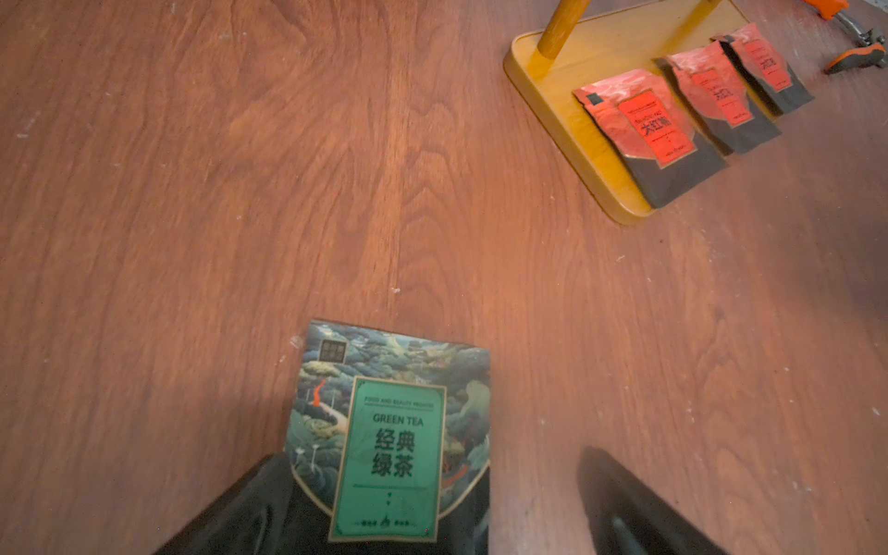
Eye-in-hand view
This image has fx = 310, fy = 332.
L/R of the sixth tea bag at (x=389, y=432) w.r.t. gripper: Left.
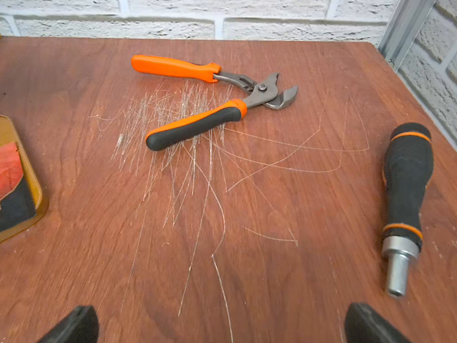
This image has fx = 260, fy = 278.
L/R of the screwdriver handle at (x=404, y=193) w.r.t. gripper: Right.
